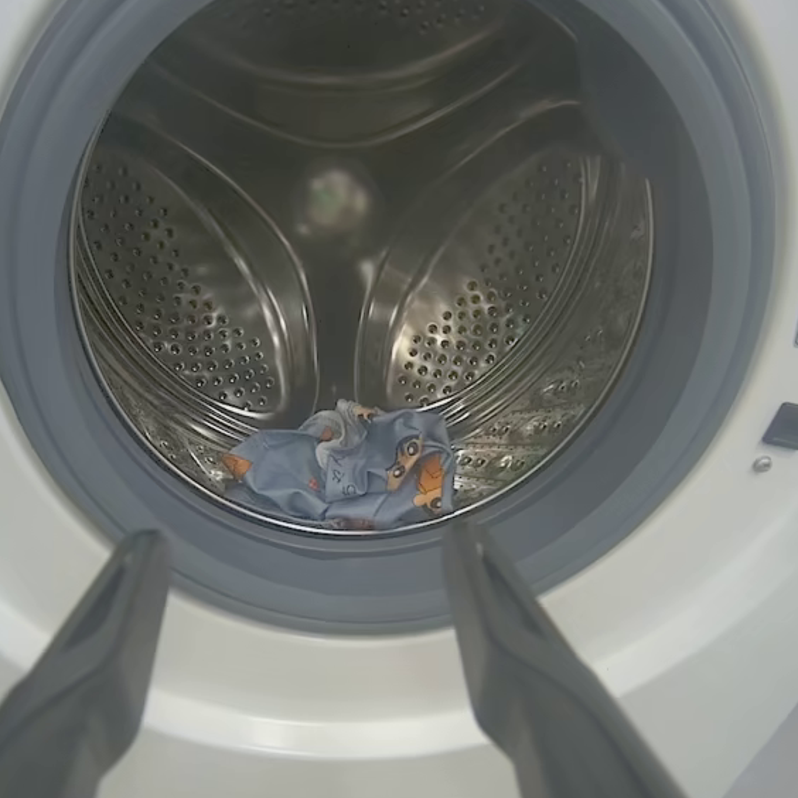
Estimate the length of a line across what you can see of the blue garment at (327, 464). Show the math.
Real span ≈ 13.6 cm
Edges: (222, 459), (453, 470)
Apparent span = √((453 − 222)² + (470 − 459)²) = 231 px
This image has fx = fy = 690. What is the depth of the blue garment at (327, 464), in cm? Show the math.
Distance from the camera = focal length × real span / apparent span = 690 × 13.6 / 231 = 40.6 cm
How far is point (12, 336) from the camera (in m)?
0.27
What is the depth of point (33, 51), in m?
0.23
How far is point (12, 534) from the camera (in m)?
0.31
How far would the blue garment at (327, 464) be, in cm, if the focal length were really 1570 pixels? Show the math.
Distance from the camera = focal length × real span / apparent span = 1570 × 13.6 / 231 = 92.4 cm
